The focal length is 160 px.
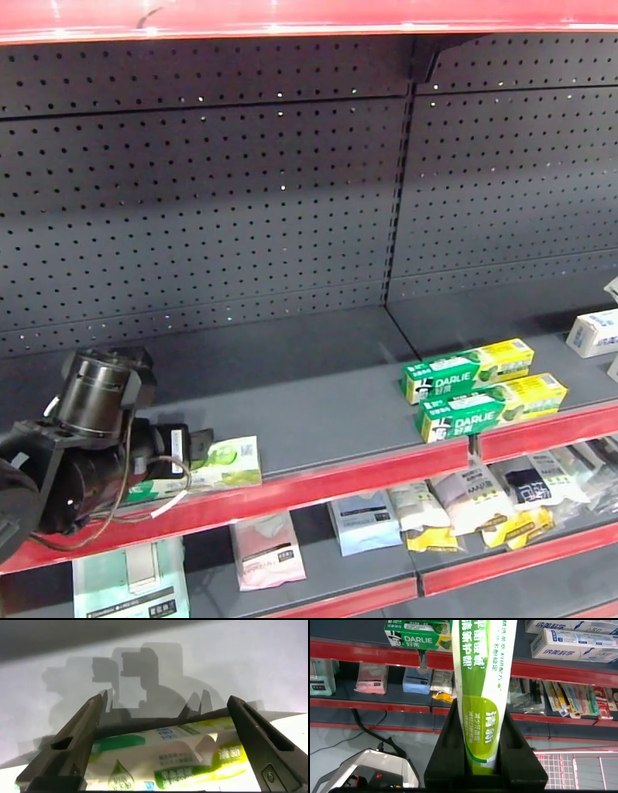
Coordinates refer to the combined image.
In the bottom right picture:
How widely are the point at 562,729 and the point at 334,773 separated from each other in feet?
5.036

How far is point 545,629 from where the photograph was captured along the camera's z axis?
0.325 metres

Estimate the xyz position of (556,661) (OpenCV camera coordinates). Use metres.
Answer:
(0.220, -0.102, 0.366)

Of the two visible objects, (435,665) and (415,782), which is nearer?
(435,665)

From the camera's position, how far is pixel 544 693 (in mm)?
801

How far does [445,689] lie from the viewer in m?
0.719

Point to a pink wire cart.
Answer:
[579,771]

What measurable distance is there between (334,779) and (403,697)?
1.990 ft

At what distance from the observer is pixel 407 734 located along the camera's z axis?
45.56 inches

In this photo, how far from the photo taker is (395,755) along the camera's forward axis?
1052mm

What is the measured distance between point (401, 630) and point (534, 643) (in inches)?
10.98

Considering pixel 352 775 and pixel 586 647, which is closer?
pixel 586 647

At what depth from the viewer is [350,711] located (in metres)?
1.052

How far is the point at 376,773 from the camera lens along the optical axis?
90.1 centimetres

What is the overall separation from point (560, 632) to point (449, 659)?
237mm

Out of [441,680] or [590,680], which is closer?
[590,680]

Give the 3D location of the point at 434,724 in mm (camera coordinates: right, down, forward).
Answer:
(-186, 134, 1103)

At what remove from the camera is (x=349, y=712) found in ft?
3.441
